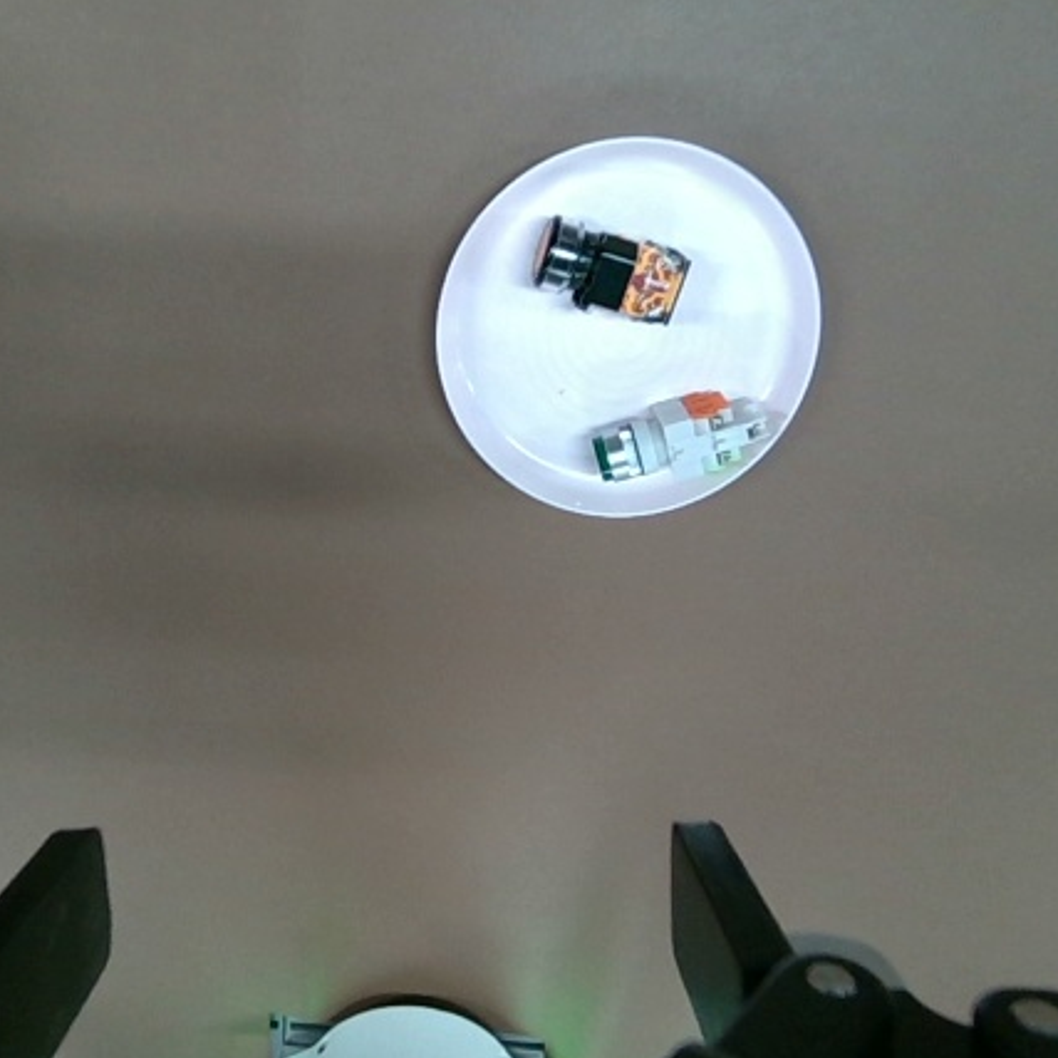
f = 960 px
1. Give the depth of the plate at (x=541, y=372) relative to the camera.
around 0.461 metres
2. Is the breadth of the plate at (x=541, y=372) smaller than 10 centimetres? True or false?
false
